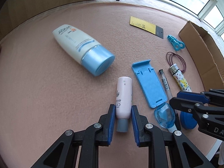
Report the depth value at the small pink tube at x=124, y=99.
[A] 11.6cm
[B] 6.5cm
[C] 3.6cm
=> [A] 11.6cm
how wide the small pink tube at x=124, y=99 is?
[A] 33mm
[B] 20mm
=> [B] 20mm
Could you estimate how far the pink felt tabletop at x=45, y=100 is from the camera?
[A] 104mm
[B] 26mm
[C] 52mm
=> [A] 104mm
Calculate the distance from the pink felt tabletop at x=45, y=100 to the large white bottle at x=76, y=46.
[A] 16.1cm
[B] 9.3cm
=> [B] 9.3cm
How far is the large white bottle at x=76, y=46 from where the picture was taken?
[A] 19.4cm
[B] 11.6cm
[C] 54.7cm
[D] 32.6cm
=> [B] 11.6cm
